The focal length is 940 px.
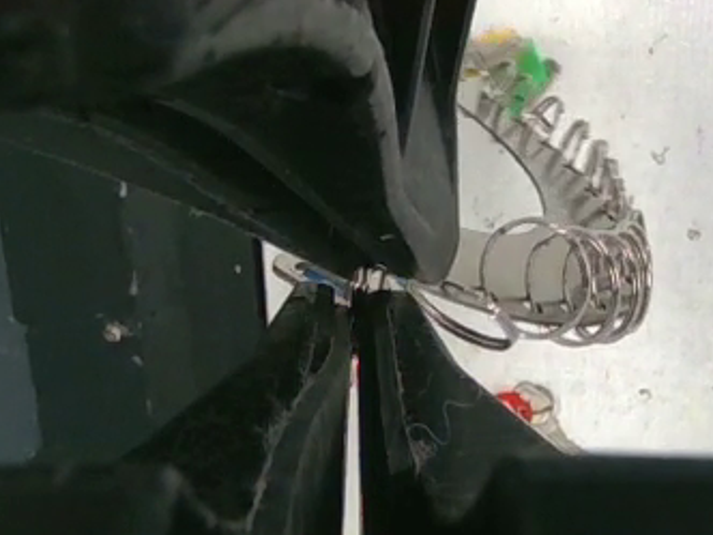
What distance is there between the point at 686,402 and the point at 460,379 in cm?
35.5

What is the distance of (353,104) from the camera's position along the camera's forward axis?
0.09 m

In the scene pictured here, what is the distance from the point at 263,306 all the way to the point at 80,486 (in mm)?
420

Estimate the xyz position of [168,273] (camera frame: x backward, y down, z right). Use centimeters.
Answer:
(-45.7, 0.2, -9.1)

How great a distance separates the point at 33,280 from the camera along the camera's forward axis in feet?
1.56

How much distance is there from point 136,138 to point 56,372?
424 millimetres

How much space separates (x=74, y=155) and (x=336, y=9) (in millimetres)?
43

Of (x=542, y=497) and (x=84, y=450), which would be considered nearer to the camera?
(x=542, y=497)

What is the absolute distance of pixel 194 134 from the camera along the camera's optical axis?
0.319 feet

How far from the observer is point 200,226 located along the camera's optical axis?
44.5cm

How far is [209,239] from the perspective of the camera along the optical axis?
446 mm

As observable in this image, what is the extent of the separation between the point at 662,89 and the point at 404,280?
10.90 inches

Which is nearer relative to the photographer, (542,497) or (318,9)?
(542,497)

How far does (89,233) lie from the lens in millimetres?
458

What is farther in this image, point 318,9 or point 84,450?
point 84,450

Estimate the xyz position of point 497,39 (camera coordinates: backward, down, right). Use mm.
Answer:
(-387, -96, 59)

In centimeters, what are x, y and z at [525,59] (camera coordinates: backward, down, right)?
(-38.6, -8.8, 7.1)

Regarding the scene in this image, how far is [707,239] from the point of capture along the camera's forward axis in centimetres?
39.7

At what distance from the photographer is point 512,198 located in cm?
40.8

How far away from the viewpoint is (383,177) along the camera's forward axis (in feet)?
0.34

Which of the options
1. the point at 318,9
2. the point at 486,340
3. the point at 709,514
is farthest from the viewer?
the point at 486,340

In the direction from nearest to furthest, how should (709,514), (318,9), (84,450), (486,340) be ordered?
(709,514)
(318,9)
(486,340)
(84,450)

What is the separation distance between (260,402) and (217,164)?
2.7 centimetres
